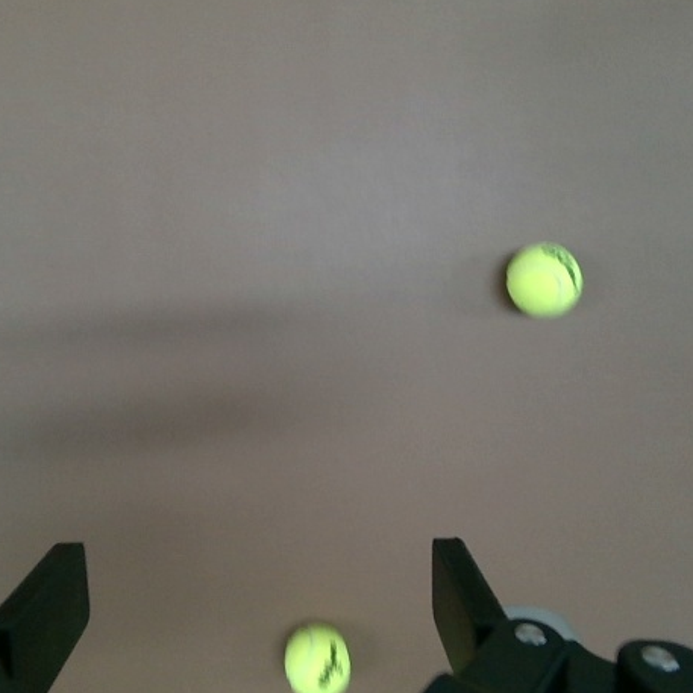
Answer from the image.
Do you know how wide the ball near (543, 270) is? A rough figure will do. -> 7 cm
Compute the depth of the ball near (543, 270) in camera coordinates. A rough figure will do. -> 54 cm
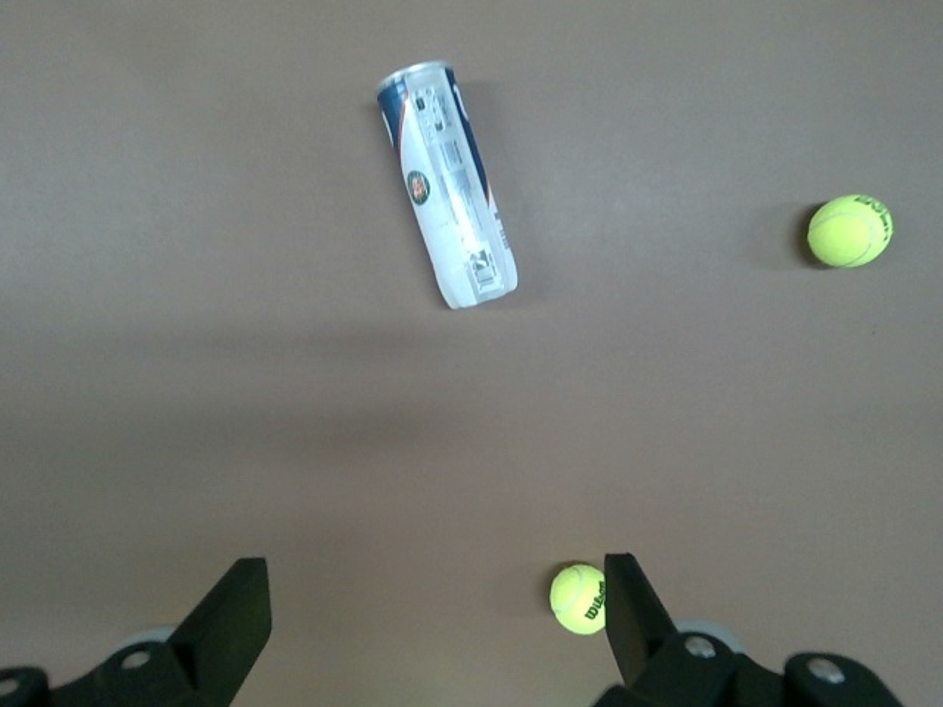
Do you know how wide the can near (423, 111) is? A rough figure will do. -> 7 cm
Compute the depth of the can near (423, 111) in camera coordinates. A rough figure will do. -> 49 cm
